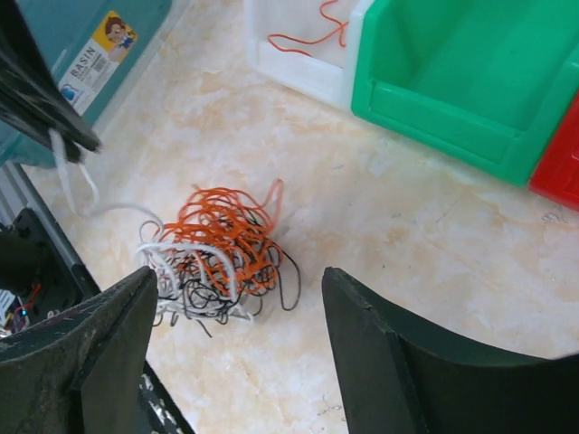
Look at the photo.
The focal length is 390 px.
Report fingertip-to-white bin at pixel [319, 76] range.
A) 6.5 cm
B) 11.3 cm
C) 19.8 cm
C) 19.8 cm
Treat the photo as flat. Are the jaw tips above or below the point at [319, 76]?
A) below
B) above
A) below
